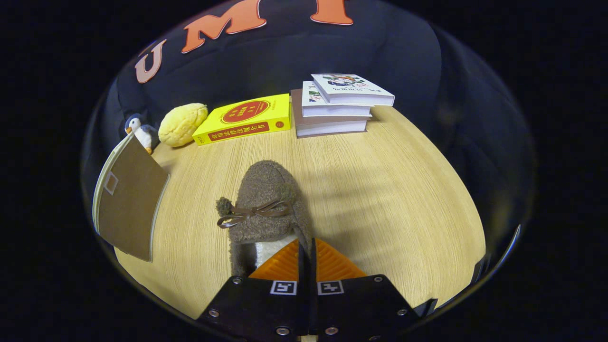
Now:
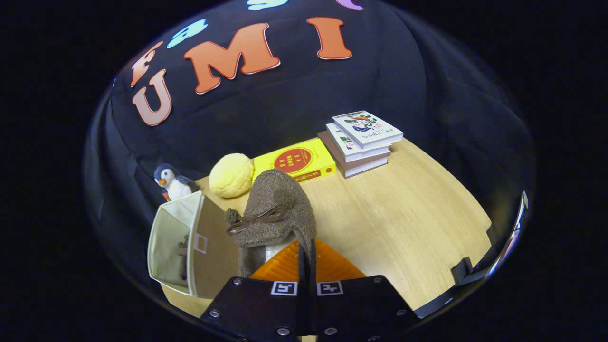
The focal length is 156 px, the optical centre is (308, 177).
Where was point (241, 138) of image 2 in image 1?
[212, 91]
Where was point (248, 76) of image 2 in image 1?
[231, 35]
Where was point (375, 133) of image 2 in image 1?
[352, 89]
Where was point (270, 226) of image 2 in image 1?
moved
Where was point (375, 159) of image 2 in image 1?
[346, 120]
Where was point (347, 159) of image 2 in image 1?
[305, 113]
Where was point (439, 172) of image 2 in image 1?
[436, 159]
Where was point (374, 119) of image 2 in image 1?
[361, 81]
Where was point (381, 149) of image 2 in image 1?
[358, 110]
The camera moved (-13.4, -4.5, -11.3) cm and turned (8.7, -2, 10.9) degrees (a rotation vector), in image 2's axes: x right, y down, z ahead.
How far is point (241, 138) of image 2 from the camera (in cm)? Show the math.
In image 1: (212, 91)
Lens distortion: too large to triangulate
Estimated depth ≈ 61.9 cm
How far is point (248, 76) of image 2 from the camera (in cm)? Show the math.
In image 1: (231, 35)
Lens distortion: too large to triangulate
Estimated depth ≈ 43.6 cm
